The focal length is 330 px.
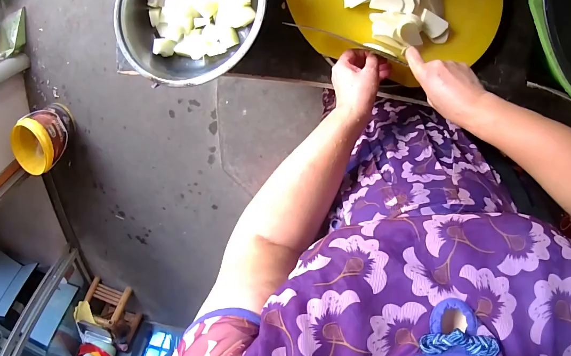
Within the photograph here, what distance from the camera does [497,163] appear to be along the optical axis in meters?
0.376

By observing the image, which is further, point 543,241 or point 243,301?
point 243,301

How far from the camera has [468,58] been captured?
45.0cm

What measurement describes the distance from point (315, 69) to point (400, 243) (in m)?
0.374

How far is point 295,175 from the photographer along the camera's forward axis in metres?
0.387

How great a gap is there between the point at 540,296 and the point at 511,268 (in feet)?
0.099

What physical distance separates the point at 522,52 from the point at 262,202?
0.527 m

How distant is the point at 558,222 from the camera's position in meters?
0.278

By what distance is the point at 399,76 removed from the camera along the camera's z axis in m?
0.472

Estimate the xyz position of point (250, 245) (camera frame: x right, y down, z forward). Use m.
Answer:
(-0.039, 0.073, 0.351)

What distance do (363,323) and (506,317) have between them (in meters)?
0.094

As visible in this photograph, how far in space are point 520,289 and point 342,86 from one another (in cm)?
33.7

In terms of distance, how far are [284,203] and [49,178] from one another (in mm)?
2128

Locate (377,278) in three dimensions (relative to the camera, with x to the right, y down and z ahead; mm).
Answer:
(63, 69, 211)

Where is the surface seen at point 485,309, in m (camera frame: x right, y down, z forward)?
(0.125, 0.082, 0.167)

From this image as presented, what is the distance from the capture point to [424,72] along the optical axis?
14.79 inches

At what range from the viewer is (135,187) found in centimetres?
180.9

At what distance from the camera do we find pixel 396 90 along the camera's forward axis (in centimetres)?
51.2

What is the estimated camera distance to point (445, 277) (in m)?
0.198
